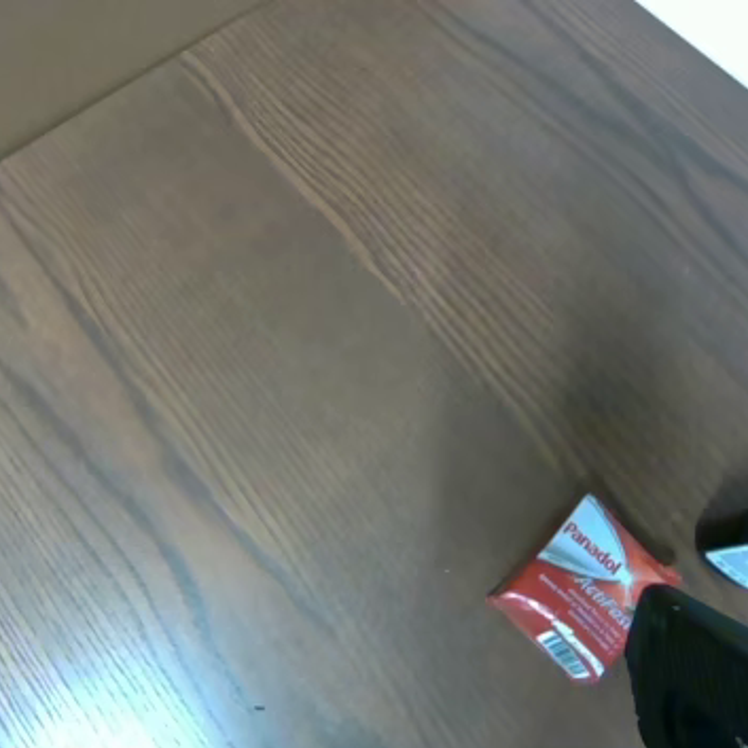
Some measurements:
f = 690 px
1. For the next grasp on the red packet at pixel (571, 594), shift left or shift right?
right
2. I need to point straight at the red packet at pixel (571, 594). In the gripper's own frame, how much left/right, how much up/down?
right by 0.164 m and down by 0.211 m
